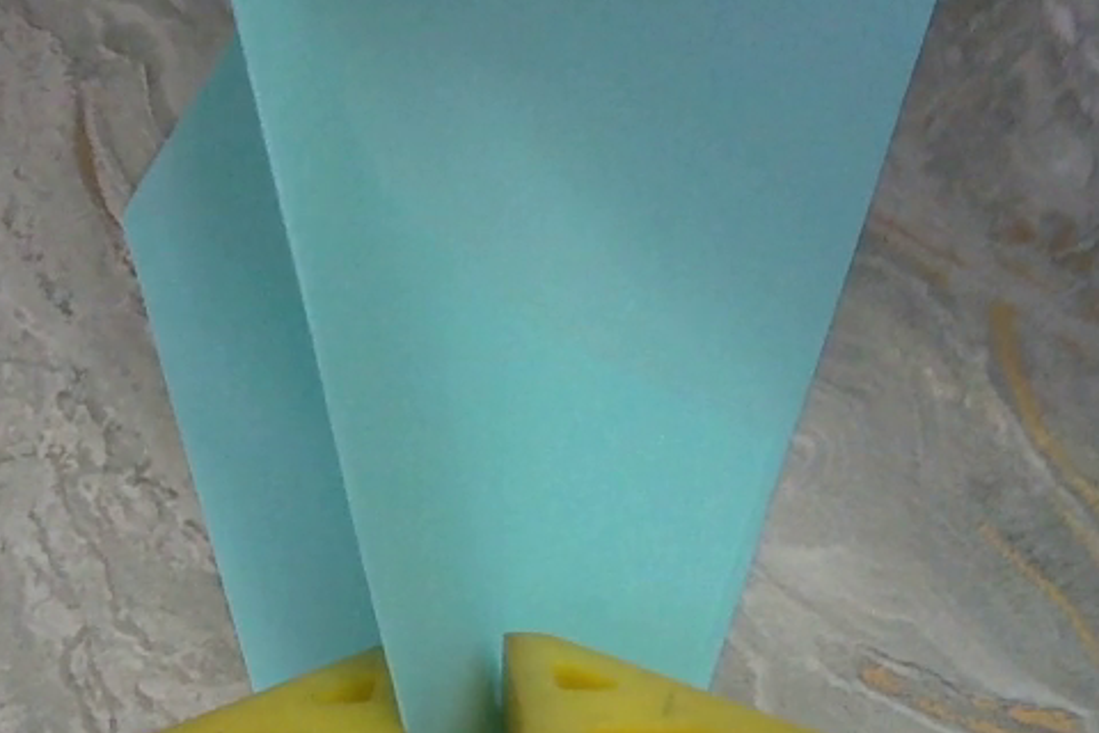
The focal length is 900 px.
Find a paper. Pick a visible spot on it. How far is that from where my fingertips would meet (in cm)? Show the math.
Where the fingertips would meet: at (466, 683), depth ≈ 9.3 cm
Paper: at (578, 56), depth ≈ 13.0 cm
Forward = object depth − fingertip depth = 13.0 − 9.3 = 3.7 cm
Right of the fingertips ≈ 1.7 cm
Down from the fingertips ≈ -7.7 cm
Total distance = √(forward² + right² + down²) = √(3.7² + 1.7² + (-7.7)²) = 8.7 cm
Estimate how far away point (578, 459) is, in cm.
11.0
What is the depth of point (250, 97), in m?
0.135
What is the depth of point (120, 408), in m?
0.121
